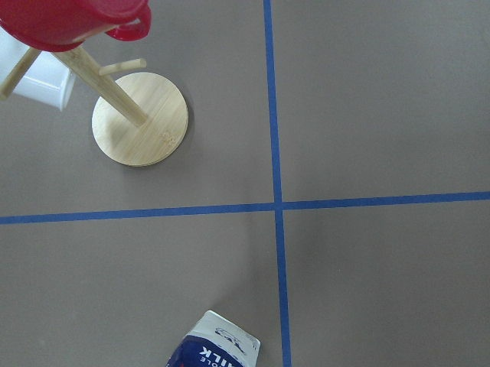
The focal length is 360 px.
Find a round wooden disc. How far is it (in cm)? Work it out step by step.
Pixel: (133, 145)
Opposite edges: (106, 154), (175, 85)
Apparent span = √((175 − 106)² + (154 − 85)²) = 98 px
True span ≈ 12.6 cm
Distance = focal length × true span / apparent span = 360 × 12.6 / 98 = 46.3 cm
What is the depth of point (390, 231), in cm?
43.3
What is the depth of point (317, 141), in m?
0.456
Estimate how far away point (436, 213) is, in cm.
43.3
